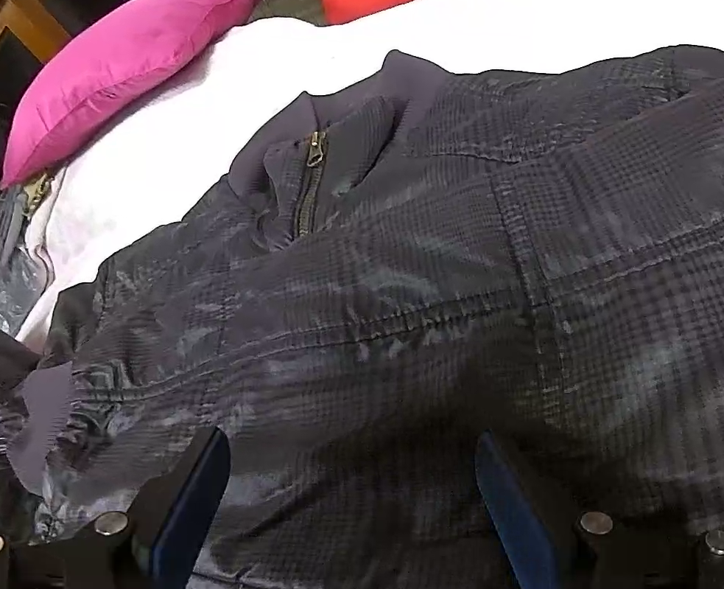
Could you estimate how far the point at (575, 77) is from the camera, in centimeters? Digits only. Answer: 19.3
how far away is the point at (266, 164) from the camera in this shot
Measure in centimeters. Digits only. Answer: 28.8
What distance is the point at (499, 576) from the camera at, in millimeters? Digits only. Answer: 92
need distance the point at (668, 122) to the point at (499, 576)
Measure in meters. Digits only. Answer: 0.166
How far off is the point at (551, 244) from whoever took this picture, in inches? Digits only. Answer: 5.7
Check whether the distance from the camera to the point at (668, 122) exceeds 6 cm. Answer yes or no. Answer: yes
